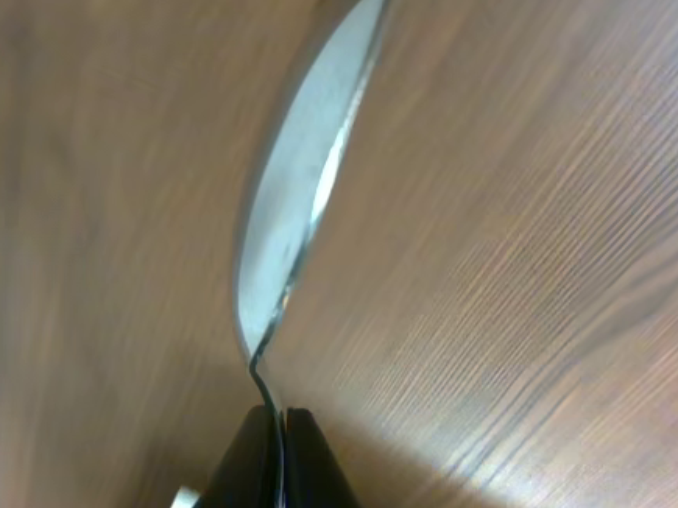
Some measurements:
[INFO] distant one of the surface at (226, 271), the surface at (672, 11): surface at (226, 271)
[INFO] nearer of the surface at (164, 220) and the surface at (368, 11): surface at (368, 11)
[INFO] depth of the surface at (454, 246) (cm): 24
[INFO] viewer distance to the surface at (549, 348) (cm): 25
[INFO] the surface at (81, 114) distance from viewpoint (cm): 24
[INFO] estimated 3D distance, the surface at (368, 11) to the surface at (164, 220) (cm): 14
